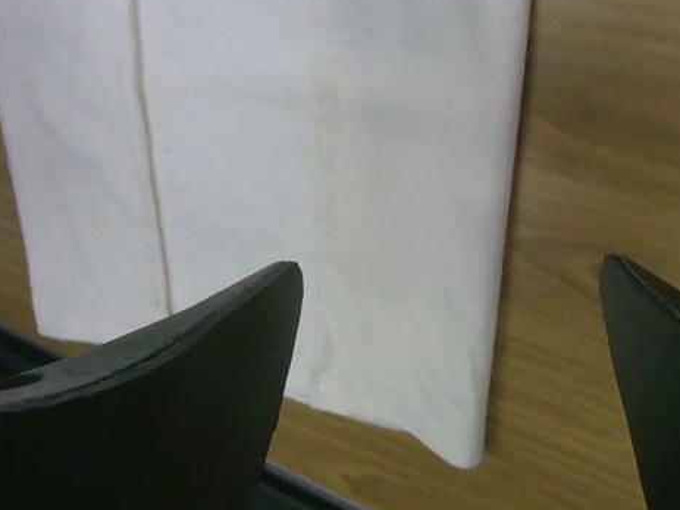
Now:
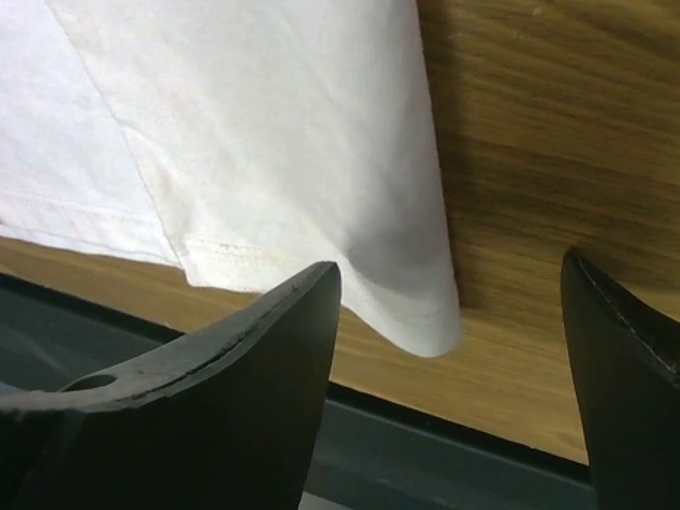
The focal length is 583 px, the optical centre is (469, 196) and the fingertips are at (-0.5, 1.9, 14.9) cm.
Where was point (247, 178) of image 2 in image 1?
[381, 341]
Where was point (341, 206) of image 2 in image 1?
[434, 362]
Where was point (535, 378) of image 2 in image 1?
[518, 506]
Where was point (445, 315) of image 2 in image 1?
[477, 439]
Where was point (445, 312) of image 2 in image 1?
[477, 437]
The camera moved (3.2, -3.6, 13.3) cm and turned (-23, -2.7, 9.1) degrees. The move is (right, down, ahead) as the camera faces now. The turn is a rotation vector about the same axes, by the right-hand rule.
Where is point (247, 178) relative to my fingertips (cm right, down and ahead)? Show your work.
Same point in image 1: (381, 341)
Lens distortion: small
Without the rotation = (381, 341) rotated by (23, 2.7, -9.1) degrees = (416, 114)
Parallax in x = 416 − 247 = 169 px
Pixels from centre = 416 − 469 = -53 px
Depth = (focal length × move right − pixels from centre × move ahead) ÷ parallax = (583 × 3.2 − (-53) × 13.3) ÷ 169 = (1865.6 − (-704.9)) ÷ 169 = 2570.5 ÷ 169 = 15.2 cm
Right of the camera = (x − centre x) × depth ÷ focal length = (247 − 469) × 15.2 ÷ 583 = -5.8 cm
Down from the camera = (y − centre y) × depth ÷ focal length = (178 − 196) × 15.2 ÷ 583 = -0.5 cm
Offset = (right, down, depth) − fingertips = (-5.8, -0.5, 15.2) − (-0.5, 1.9, 14.9) = (-5.3, -2.4, 0.3) cm
Between the fingers? no
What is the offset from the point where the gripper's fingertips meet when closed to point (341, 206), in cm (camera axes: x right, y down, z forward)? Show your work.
Same point in image 1: (434, 362)
Lens distortion: small
Without the rotation = (434, 362) rotated by (23, 2.7, -9.1) degrees = (470, 125)
Parallax in x = 470 − 341 = 129 px
Pixels from centre = 470 − 469 = 1 px
Depth = (focal length × move right − pixels from centre × move ahead) ÷ parallax = (583 × 3.2 − 1 × 13.3) ÷ 129 = (1865.6 − 13.3) ÷ 129 = 1852.3 ÷ 129 = 14.4 cm
Right of the camera = (x − centre x) × depth ÷ focal length = (341 − 469) × 14.4 ÷ 583 = -3.2 cm
Down from the camera = (y − centre y) × depth ÷ focal length = (206 − 196) × 14.4 ÷ 583 = 0.2 cm
Offset = (right, down, depth) − fingertips = (-3.2, 0.2, 14.4) − (-0.5, 1.9, 14.9) = (-2.7, -1.7, -0.5) cm
Between the fingers? maybe
